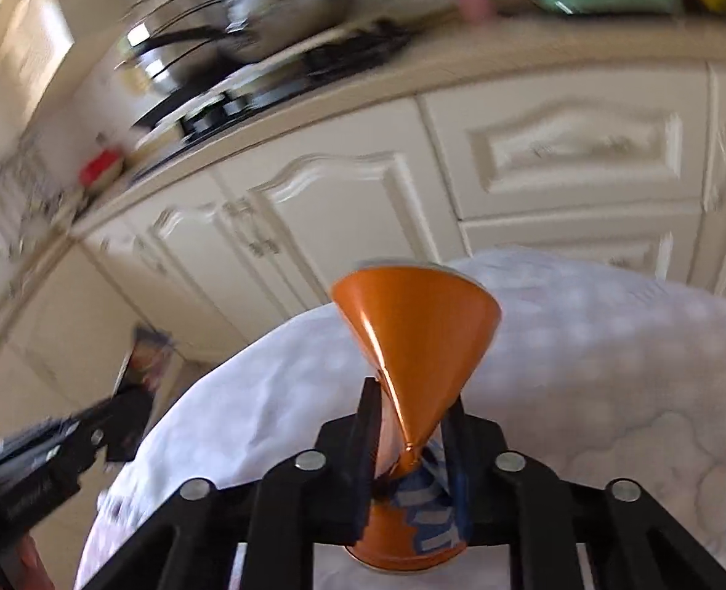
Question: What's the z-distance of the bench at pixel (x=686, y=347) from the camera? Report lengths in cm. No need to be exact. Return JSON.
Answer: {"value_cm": 14}

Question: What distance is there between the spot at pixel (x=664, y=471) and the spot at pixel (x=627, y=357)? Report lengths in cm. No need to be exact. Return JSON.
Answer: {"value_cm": 6}

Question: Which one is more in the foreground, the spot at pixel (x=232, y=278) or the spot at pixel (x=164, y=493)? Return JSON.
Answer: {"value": "spot at pixel (x=164, y=493)"}

